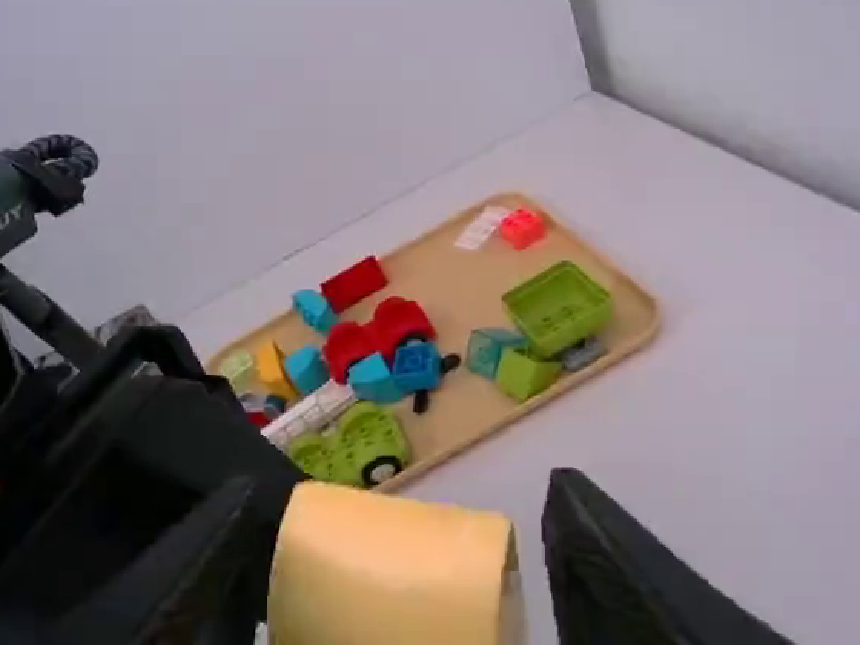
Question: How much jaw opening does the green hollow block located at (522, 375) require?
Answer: Just about 38 mm.

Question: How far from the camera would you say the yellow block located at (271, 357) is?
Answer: Estimated at 552 mm.

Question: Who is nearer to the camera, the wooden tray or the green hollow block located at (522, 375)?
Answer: The green hollow block is closer to the camera.

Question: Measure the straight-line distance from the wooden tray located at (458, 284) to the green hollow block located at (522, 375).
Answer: Looks like 161 mm.

